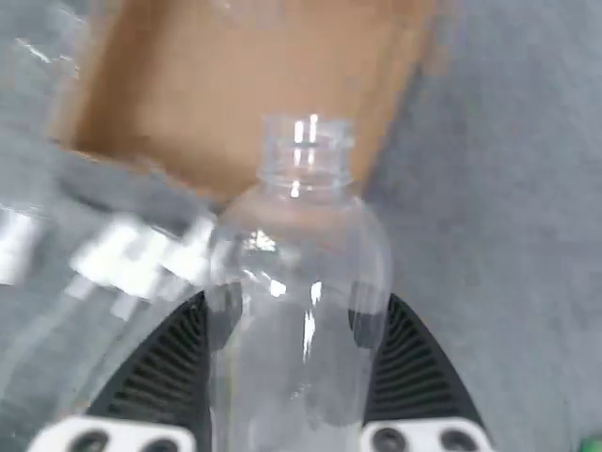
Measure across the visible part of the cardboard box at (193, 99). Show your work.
True size ≈ 20.0 cm
Opposite edges: (67, 99), (399, 99)
Size in pixels = 399 − 67 = 332 px
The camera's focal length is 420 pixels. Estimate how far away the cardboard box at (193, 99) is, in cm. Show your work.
Distance = focal length × true size ÷ size in pixels = 420 × 20.0 ÷ 332 = 25.3 cm
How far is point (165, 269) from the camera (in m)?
0.258
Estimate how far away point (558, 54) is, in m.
0.298
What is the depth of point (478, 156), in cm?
29.1
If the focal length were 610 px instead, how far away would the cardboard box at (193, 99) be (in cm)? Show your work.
Distance = focal length × true size ÷ size in pixels = 610 × 20.0 ÷ 332 = 36.7 cm
